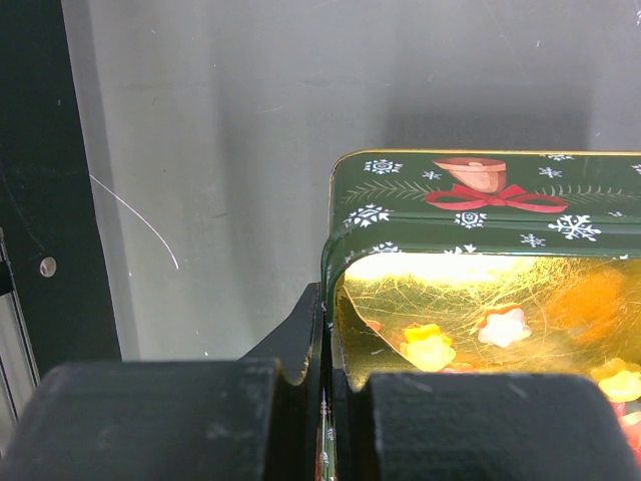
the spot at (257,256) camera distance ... 22 cm
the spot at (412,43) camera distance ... 19 cm
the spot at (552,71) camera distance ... 19 cm
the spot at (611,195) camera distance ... 11 cm
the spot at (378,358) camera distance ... 8 cm
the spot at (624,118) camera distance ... 20 cm
